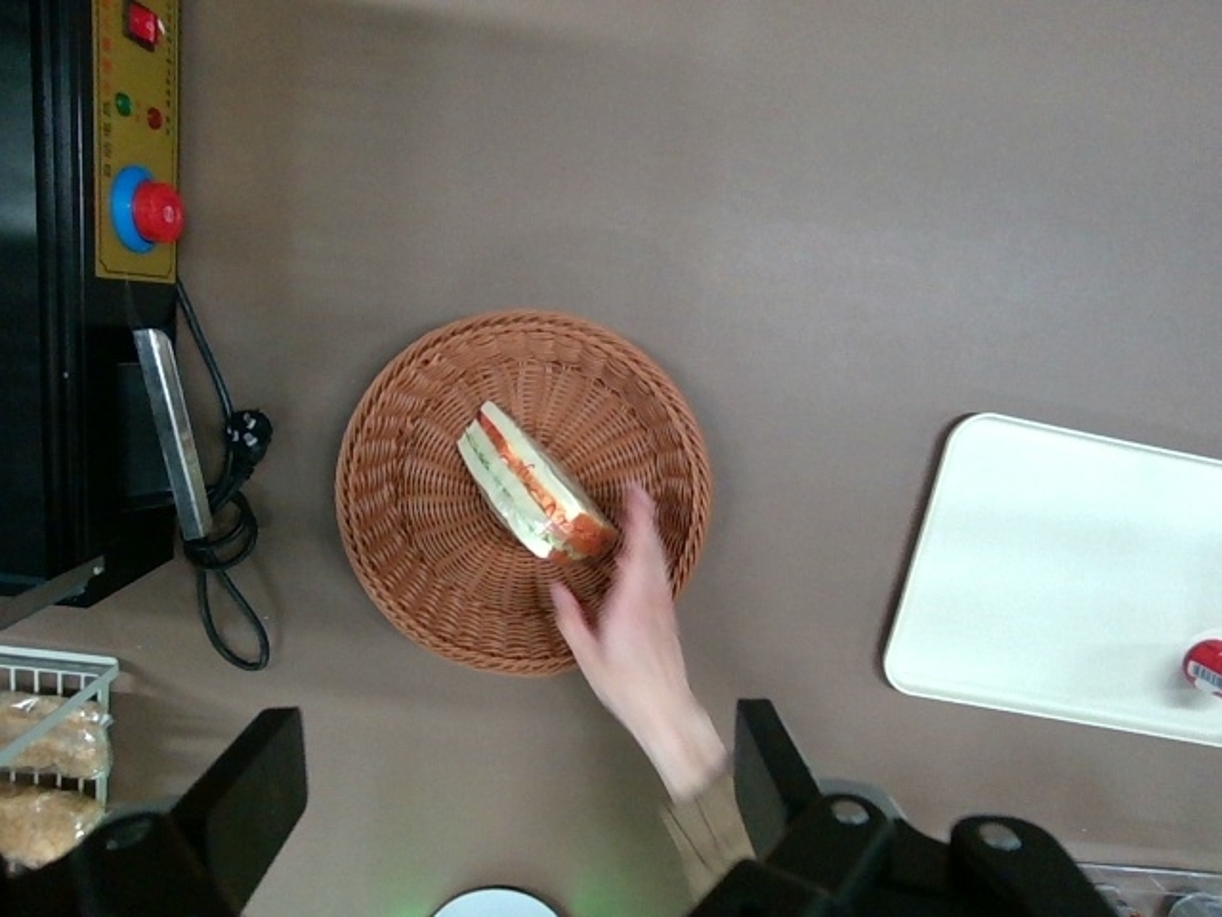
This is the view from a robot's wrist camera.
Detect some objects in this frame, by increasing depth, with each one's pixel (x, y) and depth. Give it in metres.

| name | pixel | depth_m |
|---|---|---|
| black machine | [90, 209] | 0.469 |
| packaged bread | [545, 509] | 0.524 |
| packaged bread | [79, 747] | 0.614 |
| brown wicker basket | [421, 539] | 0.629 |
| white wire basket | [81, 679] | 0.640 |
| white tray | [1058, 574] | 0.668 |

